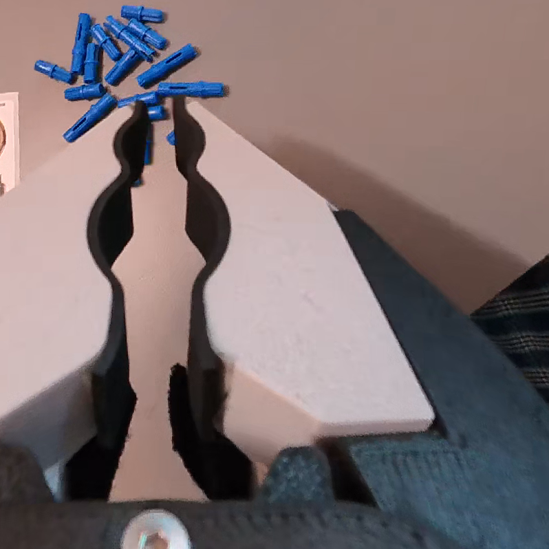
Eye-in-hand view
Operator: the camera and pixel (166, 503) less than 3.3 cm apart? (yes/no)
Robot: no
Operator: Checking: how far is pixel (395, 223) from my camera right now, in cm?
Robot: about 19.4 cm
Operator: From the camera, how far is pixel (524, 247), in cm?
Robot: about 19.3 cm
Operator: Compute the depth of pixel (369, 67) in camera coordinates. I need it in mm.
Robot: about 191 mm
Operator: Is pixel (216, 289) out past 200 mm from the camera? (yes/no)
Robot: no
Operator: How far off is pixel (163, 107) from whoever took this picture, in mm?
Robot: about 191 mm
